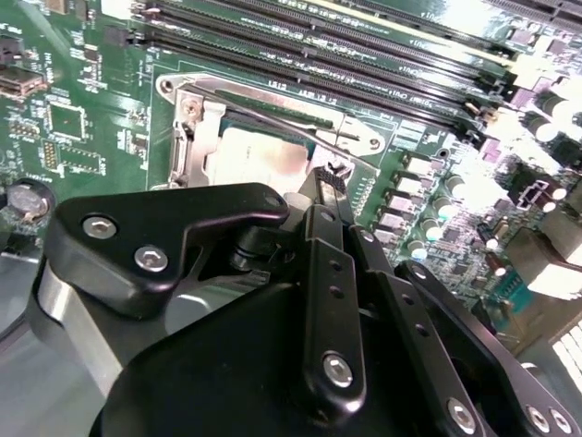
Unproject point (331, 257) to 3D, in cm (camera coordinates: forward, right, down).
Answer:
(9.6, 1.1, 1.0)

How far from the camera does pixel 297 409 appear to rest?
6.2 centimetres

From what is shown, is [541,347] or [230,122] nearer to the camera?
[230,122]

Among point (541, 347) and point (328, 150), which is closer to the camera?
point (328, 150)

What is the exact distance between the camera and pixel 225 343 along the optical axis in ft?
0.222

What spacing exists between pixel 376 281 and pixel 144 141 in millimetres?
129

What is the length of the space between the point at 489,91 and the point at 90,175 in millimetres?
186

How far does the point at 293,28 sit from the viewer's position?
0.138 m

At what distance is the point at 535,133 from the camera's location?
0.153m

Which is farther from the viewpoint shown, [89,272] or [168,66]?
[168,66]

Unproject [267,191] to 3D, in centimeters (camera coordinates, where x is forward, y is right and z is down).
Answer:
(12.3, -0.8, -0.9)

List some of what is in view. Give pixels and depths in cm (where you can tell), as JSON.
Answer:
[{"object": "cpu", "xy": [256, 162], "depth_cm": 16.5}, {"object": "thin wire locking lever", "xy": [276, 122]}]

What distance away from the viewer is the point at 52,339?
3.17 inches

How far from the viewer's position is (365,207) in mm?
186

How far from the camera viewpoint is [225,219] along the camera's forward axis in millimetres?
98

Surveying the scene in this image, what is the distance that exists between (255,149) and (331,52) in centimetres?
5.1

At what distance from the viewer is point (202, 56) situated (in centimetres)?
14.6

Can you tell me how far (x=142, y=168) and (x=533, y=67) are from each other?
0.171 metres
